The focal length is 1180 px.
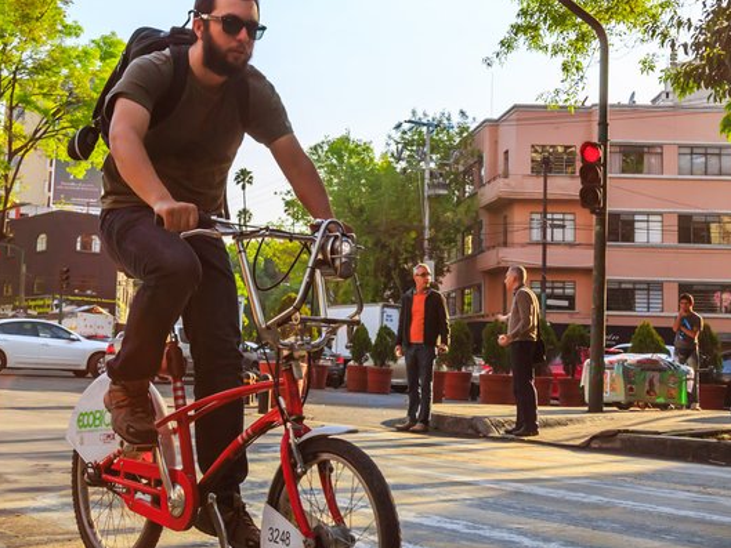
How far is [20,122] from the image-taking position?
36.1 metres

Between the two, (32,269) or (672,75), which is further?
(32,269)

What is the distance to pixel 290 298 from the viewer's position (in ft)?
12.0

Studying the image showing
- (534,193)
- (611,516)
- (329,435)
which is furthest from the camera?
(534,193)

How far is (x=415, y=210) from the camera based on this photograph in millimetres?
57679

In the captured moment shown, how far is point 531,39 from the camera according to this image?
61.5 feet

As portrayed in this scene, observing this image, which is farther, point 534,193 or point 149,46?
point 534,193

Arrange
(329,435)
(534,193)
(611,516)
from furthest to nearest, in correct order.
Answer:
(534,193) → (611,516) → (329,435)

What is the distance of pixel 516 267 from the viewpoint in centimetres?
1468

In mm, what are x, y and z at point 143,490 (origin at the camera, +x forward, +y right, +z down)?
(4236, -798, 778)

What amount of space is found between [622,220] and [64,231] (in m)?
38.1

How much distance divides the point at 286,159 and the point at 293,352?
3.08ft

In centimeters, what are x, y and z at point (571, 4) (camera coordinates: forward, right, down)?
(1605, 280, -367)

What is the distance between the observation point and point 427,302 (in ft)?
46.7

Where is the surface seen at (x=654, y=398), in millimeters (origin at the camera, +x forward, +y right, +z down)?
(21665, 5286, 2276)

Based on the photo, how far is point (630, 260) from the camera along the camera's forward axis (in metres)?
55.1

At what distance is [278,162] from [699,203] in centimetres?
5384

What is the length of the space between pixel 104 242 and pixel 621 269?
2061 inches

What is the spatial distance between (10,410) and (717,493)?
9.39 m

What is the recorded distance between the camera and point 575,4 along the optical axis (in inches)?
648

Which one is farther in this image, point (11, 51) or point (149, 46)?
point (11, 51)

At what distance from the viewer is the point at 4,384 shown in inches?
928

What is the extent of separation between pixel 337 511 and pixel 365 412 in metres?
14.5
